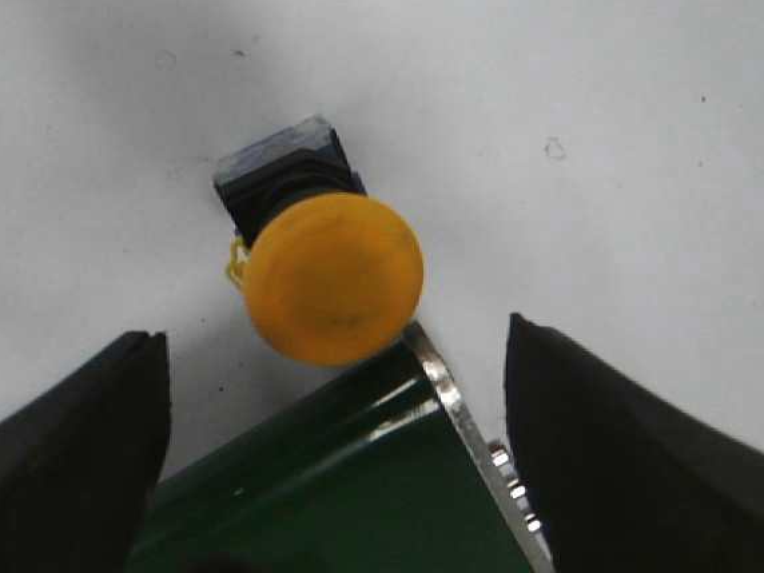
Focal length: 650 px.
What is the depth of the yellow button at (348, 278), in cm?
14.0
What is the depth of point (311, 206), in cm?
13.2
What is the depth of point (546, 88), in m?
0.213
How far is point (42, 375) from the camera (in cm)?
20.6
